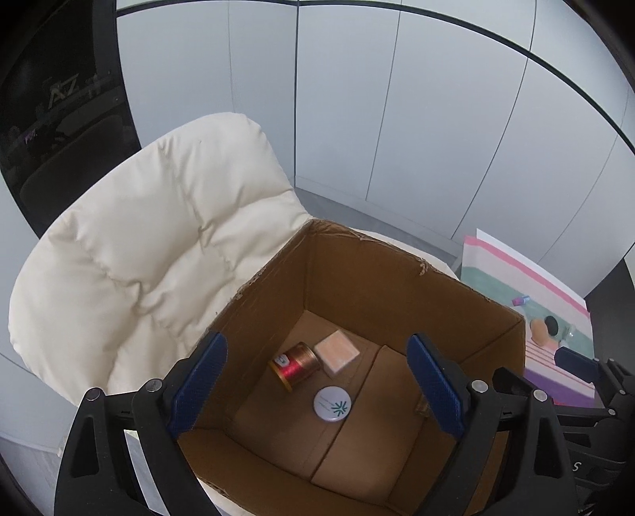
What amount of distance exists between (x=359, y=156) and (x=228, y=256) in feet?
2.797

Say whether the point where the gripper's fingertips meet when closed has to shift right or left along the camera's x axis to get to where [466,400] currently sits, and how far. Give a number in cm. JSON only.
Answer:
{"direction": "right", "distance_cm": 5.1}

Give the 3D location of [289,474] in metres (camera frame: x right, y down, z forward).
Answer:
(-0.038, 0.296, 0.259)

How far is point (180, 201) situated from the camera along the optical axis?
0.302 metres

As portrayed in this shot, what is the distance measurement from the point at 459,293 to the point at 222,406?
1.072 feet

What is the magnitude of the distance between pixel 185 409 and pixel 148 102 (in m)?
0.714

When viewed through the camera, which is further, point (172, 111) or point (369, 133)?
point (369, 133)

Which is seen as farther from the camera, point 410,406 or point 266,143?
point 266,143

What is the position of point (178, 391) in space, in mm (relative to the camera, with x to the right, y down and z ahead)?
(-46, 41, 66)

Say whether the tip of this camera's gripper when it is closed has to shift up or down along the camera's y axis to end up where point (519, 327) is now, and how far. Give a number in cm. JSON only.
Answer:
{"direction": "down", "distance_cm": 3.5}

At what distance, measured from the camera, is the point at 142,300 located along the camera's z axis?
0.278 meters

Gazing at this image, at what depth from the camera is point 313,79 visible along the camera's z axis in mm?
821

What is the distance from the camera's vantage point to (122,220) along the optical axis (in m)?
0.230

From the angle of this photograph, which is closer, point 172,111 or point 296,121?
point 172,111

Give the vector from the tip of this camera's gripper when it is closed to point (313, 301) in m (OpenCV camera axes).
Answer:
(-0.004, 0.020, 0.270)

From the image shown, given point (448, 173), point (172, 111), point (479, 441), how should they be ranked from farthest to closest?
point (448, 173) > point (172, 111) > point (479, 441)

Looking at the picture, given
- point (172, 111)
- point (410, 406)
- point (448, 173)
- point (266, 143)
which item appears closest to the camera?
point (410, 406)

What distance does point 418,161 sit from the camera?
0.875 m

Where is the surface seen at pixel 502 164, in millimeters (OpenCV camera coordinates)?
(711, -395, 662)

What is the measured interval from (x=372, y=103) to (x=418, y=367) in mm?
1005

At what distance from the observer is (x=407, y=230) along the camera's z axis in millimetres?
1156

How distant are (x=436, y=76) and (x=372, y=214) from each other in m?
0.764

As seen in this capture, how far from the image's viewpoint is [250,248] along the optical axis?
0.414 metres

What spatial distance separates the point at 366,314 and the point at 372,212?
0.942m

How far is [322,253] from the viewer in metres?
0.303

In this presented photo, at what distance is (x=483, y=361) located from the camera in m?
0.256

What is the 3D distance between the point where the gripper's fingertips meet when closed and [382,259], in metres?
0.159
